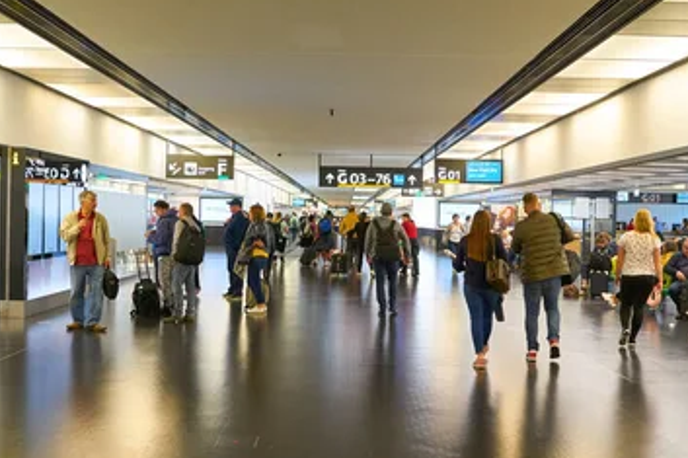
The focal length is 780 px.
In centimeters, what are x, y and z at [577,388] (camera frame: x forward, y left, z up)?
(720, -217, -148)

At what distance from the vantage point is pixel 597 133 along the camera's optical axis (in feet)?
47.2

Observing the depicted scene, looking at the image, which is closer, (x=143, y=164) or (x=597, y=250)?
(x=597, y=250)

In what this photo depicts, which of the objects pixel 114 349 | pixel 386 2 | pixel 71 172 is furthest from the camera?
pixel 71 172

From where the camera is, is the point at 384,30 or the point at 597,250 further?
the point at 597,250

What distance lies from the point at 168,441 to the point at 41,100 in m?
9.29

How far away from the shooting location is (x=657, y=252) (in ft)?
29.6

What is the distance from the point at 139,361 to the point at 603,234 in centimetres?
1083

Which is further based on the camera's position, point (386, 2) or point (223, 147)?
point (223, 147)

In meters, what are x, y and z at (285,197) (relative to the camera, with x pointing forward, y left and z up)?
(61.07, 4.57, 2.43)

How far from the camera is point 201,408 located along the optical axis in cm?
626

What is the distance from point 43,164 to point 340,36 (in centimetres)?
621

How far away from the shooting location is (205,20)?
8179mm

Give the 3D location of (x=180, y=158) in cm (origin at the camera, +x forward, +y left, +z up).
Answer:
(2149, 449, 192)

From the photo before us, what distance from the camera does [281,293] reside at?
1620 cm

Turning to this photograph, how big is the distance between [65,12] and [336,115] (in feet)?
25.5

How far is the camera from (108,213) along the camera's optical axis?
1594 centimetres

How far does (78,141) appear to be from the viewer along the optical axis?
48.8ft

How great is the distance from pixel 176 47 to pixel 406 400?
5.30m

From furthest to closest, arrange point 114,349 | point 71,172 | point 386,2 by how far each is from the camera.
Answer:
point 71,172, point 114,349, point 386,2

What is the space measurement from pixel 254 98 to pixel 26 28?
5143 mm

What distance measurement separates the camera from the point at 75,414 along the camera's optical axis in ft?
19.9

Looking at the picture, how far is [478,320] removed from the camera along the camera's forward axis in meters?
8.16
